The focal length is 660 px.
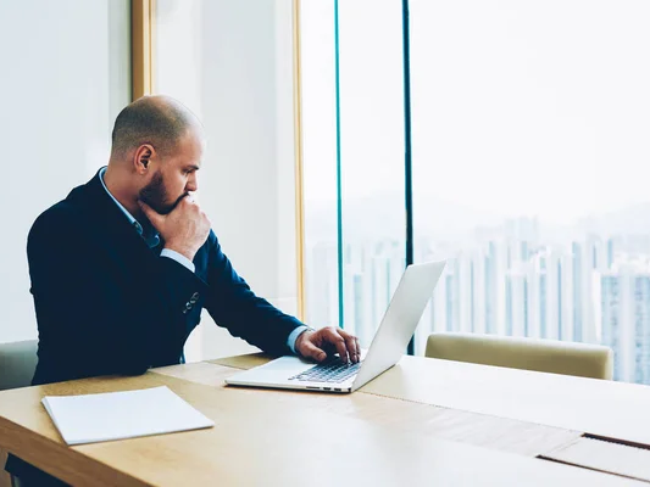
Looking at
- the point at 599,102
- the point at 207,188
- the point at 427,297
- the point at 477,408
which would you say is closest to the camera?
the point at 477,408

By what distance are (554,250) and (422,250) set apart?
2.23 feet

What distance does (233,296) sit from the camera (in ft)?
6.71

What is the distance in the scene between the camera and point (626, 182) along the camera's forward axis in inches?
105

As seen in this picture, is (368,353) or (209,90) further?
(209,90)

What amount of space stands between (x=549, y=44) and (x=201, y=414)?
2.41 metres

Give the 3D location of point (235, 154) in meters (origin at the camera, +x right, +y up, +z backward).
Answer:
(-0.46, 0.46, -3.42)

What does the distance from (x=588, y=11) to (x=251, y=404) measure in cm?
234

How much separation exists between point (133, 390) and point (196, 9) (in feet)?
7.94

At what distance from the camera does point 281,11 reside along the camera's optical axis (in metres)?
3.63

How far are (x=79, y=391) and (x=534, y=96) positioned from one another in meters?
2.34

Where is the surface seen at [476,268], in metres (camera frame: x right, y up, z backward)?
(0.71, -0.12, -3.13)

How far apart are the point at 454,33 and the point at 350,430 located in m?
2.57

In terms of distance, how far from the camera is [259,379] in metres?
1.47

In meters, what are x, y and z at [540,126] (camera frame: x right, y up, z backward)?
(0.95, 0.52, -2.93)

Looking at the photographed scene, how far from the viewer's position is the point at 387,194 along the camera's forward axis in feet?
11.4

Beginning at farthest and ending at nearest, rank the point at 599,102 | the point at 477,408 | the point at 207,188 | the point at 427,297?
the point at 207,188 → the point at 599,102 → the point at 427,297 → the point at 477,408

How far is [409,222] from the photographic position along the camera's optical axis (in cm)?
336

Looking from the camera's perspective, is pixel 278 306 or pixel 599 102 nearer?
pixel 599 102

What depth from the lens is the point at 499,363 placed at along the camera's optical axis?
1.84 metres

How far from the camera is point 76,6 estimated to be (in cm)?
289

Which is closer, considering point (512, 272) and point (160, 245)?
point (160, 245)

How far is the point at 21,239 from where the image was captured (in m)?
2.66
